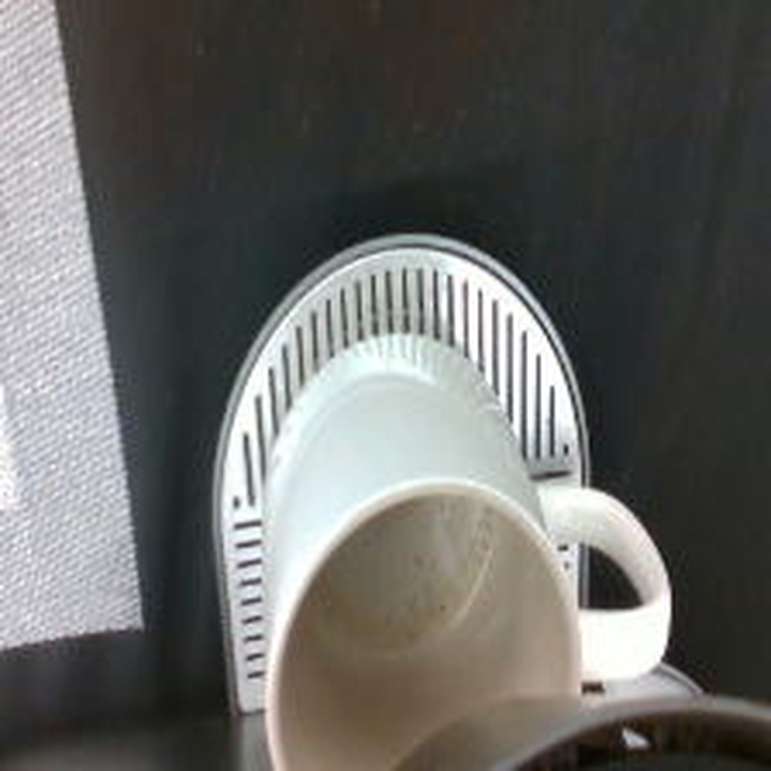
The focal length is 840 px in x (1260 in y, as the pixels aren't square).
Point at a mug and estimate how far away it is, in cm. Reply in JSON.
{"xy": [414, 583], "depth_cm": 33.3}
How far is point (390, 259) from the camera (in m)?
0.310
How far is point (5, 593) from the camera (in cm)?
34.8
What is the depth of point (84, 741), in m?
0.348
